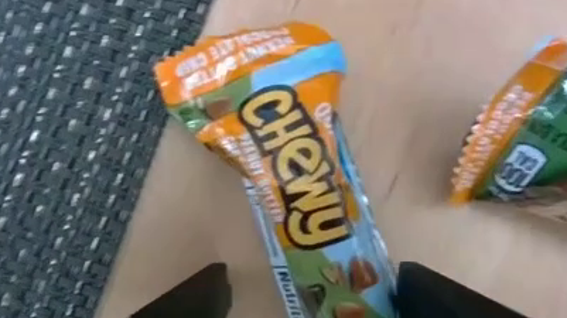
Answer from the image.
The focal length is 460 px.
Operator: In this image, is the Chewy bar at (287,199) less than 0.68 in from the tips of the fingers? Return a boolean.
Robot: false
